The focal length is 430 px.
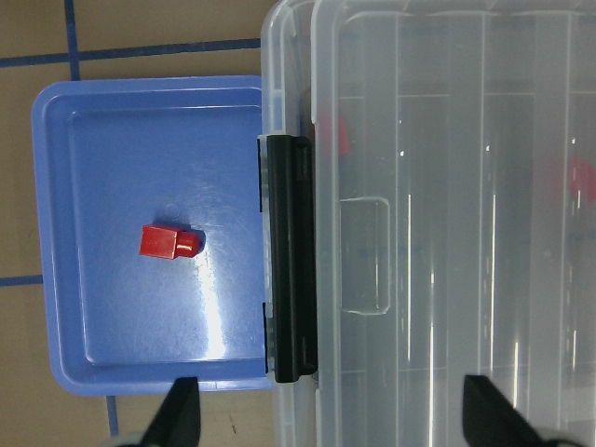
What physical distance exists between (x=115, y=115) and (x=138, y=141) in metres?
0.037

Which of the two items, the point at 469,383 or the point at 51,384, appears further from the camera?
the point at 51,384

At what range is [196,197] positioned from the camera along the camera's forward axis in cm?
47.7

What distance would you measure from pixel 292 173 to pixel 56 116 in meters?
0.305

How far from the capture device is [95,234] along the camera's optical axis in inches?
18.80

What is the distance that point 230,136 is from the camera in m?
0.473

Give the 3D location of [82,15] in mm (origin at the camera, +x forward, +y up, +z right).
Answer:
(465, 226, -238)

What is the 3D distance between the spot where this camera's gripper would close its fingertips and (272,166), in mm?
177

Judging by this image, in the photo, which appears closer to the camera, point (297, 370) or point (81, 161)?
point (297, 370)

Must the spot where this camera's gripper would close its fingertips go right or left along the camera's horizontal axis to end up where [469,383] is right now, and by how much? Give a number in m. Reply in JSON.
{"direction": "right", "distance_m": 0.043}

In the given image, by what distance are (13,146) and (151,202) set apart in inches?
6.41

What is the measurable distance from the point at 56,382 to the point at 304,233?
374 millimetres

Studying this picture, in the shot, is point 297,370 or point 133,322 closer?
point 297,370

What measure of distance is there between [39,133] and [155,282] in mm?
196

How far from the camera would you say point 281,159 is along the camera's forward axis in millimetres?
303

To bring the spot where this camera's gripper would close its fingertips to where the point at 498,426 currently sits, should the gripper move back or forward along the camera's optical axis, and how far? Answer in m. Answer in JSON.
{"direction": "back", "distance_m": 0.042}

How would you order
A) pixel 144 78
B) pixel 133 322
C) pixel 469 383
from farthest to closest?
pixel 133 322, pixel 144 78, pixel 469 383

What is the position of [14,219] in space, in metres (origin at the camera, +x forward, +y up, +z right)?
(0.477, 0.004, -0.319)

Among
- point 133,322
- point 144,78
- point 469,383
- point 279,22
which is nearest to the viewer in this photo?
point 469,383

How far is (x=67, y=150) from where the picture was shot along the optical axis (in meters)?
0.469

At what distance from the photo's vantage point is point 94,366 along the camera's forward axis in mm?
483

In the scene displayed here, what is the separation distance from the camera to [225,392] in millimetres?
492

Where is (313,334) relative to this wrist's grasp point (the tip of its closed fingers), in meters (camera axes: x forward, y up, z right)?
(0.160, -0.025, -0.003)

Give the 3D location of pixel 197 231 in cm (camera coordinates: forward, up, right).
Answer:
(47.9, -0.9, -11.6)

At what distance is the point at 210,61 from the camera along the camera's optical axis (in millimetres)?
470

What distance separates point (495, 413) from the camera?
0.397ft

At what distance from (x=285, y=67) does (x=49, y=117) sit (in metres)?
0.293
